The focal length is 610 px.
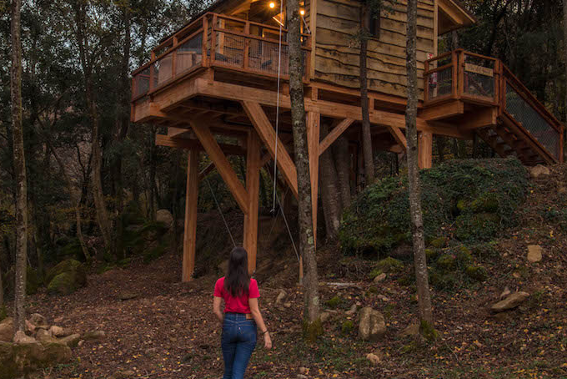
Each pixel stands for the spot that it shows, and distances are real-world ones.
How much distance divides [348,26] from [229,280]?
39.6 ft

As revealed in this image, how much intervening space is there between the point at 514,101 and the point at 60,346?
13287 mm

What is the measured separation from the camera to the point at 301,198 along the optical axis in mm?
10120

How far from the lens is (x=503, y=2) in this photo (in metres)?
25.1

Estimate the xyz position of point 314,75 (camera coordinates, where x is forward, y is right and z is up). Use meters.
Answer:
(15.48, 0.76, 2.86)

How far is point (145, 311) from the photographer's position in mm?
13097

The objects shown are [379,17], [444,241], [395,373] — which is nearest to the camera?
[395,373]

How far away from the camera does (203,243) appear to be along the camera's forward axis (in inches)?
891

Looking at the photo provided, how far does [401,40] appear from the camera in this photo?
694 inches

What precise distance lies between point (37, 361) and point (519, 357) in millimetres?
7141

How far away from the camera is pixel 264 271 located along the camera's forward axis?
17286 mm

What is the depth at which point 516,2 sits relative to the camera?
25044 millimetres

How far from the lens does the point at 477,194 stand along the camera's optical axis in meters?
13.7

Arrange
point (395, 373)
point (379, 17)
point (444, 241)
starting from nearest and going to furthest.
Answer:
1. point (395, 373)
2. point (444, 241)
3. point (379, 17)

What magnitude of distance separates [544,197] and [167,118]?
30.0 feet

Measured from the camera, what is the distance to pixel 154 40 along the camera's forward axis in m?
27.3

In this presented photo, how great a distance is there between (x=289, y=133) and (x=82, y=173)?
51.5ft

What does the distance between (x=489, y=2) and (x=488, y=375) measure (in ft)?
65.6

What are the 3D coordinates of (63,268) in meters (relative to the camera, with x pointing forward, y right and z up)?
(20.61, -7.62, -2.74)

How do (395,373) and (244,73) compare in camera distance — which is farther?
(244,73)

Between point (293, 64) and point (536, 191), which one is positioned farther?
point (536, 191)

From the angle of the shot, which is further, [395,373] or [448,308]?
[448,308]

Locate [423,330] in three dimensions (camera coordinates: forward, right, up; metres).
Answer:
(9.66, 2.11, -2.15)
